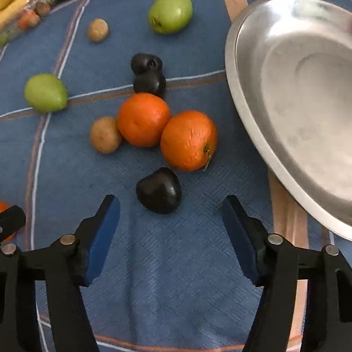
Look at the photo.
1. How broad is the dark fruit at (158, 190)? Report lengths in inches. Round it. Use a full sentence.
To grasp the dark fruit at (158, 190), the gripper must open about 1 inch.
